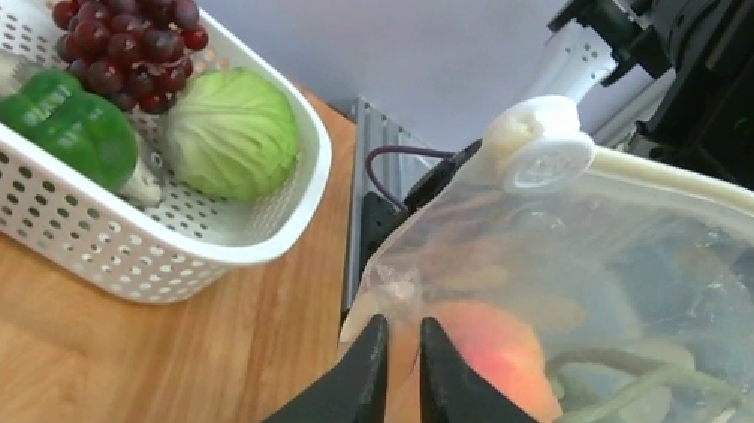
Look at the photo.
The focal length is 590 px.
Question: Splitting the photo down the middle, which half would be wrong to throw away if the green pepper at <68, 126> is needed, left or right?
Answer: left

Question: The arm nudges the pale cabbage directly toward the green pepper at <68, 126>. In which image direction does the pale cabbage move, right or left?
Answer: left

